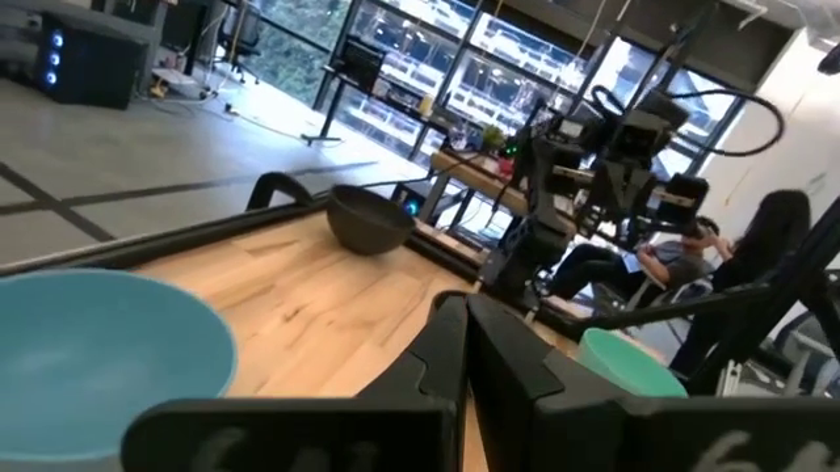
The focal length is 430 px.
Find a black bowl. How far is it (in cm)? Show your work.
Position in the image: (372, 224)
Edges: (327, 206), (405, 241)
Span in the image = √((405 − 327)² + (241 − 206)²) = 85 px
Actual span ≈ 13.1 cm
Distance = focal length × actual span / span in the image = 430 × 13.1 / 85 = 66.3 cm
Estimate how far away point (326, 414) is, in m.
0.035
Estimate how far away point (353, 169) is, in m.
4.357
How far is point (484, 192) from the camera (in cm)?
207.0
